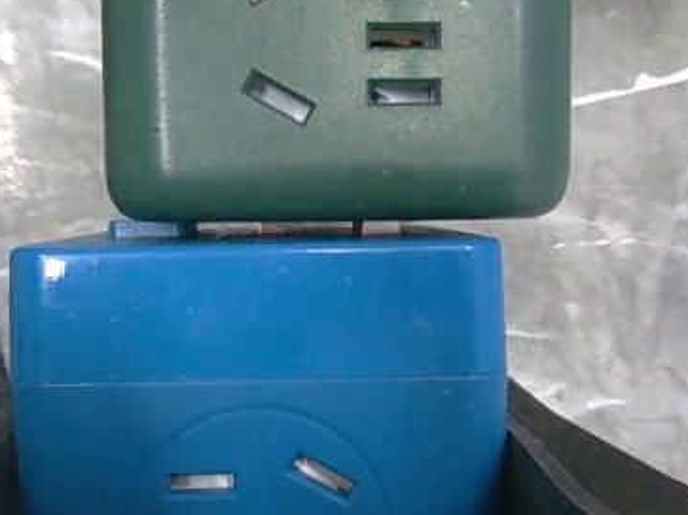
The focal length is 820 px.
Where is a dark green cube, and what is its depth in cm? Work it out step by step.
Pixel: (336, 16)
Opposite edges: (103, 15), (571, 15)
Size in the image = 571 - 103 = 468 px
Actual size ≈ 5.4 cm
Distance from the camera = focal length * actual size / size in the image = 820 * 5.4 / 468 = 9.5 cm
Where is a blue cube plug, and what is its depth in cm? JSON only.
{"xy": [256, 508], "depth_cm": 9.4}
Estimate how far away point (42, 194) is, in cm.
19.9
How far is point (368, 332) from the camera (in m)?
0.09
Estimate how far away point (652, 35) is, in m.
0.20
